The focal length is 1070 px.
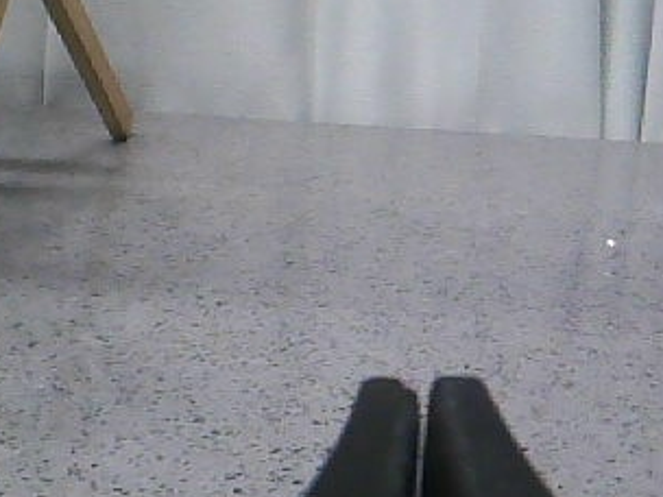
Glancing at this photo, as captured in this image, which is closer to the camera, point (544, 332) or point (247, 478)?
point (247, 478)

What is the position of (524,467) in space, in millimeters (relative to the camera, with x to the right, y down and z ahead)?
(16, 18, 91)

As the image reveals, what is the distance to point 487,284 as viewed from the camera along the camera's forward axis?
46.3 cm

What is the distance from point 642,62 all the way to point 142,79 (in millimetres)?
330

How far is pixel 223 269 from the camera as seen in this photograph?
1.554 ft

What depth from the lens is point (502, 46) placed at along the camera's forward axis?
687 millimetres

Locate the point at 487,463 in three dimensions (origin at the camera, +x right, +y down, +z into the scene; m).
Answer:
(0.013, 0.018, 0.092)

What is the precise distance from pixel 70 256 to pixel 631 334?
0.797 ft

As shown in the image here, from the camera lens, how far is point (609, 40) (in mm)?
691

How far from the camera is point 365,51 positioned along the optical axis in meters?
0.708

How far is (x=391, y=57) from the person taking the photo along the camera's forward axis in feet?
2.318

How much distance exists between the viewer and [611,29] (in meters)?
0.688

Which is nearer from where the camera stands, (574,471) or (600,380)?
(574,471)

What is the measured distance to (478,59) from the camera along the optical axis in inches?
27.32

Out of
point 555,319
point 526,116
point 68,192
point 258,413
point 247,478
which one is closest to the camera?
point 247,478

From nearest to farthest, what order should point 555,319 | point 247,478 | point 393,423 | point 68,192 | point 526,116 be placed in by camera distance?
1. point 393,423
2. point 247,478
3. point 555,319
4. point 68,192
5. point 526,116

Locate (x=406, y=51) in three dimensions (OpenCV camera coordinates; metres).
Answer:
(0.049, -0.131, 0.703)

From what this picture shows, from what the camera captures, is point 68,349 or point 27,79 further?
point 27,79

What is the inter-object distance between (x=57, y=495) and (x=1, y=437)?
39 mm

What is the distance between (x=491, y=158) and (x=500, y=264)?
173mm

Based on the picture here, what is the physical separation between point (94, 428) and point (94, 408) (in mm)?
13

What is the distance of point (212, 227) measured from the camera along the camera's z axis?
0.523m

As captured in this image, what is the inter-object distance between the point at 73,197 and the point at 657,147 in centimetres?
36.4
